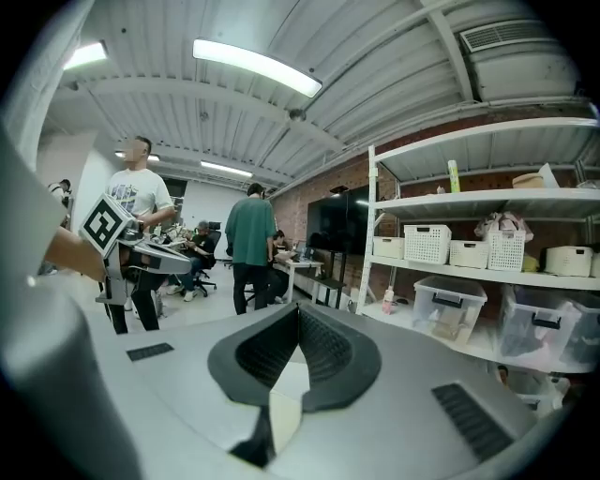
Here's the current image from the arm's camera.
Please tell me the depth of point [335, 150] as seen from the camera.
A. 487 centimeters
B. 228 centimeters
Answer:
B
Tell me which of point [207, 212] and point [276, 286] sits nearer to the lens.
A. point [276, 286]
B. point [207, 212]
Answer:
A
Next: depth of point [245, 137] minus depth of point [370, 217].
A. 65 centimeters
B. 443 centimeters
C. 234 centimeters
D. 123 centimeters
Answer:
D
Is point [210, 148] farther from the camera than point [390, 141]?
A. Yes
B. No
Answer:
A
